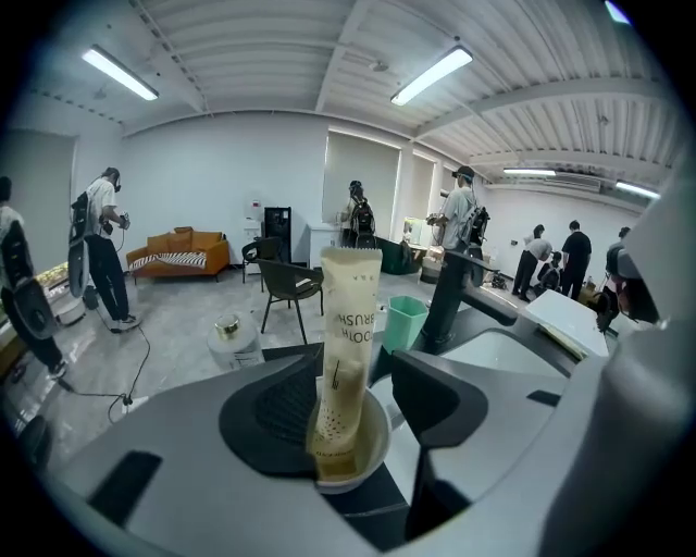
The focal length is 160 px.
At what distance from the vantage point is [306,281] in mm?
1365

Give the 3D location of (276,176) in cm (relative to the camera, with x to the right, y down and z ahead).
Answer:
(-114.1, -153.8, 223.8)

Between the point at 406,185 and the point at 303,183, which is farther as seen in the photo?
the point at 406,185

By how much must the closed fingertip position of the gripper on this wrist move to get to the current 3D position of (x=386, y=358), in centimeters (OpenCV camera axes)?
(5.5, 8.9, 14.7)

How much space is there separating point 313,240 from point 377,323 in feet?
4.844

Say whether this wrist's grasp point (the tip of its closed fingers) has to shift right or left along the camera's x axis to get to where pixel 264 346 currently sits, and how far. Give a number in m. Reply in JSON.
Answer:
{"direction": "left", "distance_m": 0.667}

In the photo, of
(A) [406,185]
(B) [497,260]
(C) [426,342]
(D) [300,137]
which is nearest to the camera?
(C) [426,342]

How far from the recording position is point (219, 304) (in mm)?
1508

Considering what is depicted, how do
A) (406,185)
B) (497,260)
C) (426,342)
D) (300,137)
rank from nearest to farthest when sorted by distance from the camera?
(426,342) < (300,137) < (406,185) < (497,260)

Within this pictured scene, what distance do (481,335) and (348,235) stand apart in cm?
224.4

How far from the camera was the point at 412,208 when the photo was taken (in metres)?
3.338

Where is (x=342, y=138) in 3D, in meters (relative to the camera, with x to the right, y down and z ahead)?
(-0.130, -2.382, 2.395)

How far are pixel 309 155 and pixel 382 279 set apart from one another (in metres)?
2.373

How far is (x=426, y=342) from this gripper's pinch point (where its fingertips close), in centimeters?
25.0

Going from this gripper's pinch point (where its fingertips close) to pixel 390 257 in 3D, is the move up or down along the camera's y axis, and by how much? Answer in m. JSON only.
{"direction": "up", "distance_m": 0.353}

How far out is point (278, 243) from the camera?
6.488 feet

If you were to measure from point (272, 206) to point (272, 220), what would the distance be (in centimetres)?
43.4

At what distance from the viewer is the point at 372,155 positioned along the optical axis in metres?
2.670

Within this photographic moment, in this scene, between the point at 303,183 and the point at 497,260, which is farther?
the point at 497,260

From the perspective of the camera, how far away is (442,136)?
2400mm

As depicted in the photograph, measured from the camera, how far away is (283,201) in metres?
2.409

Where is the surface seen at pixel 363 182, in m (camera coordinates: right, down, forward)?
(0.266, -1.718, 2.814)

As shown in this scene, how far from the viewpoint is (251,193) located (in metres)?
2.182

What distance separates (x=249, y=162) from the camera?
2005 millimetres

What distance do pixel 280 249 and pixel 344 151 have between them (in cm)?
203.1

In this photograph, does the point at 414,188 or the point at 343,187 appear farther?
the point at 414,188

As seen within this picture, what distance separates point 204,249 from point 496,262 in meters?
6.407
